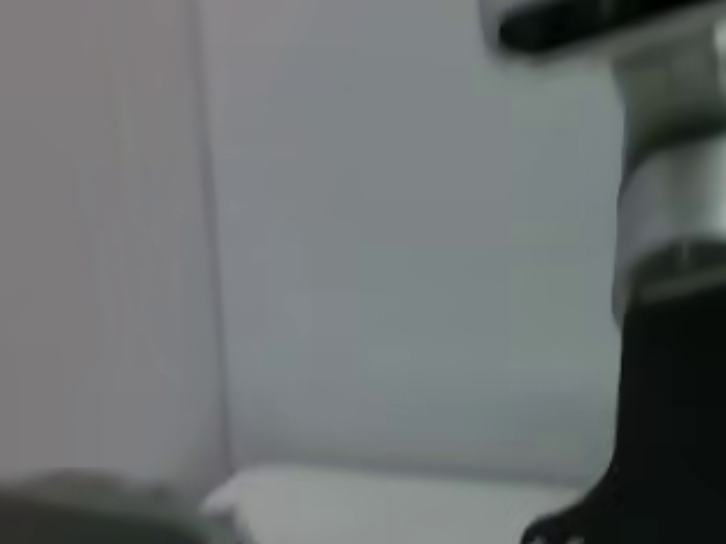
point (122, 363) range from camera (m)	0.834
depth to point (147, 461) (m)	0.868
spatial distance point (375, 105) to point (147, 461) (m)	0.262
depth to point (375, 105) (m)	0.903
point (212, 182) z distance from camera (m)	0.949
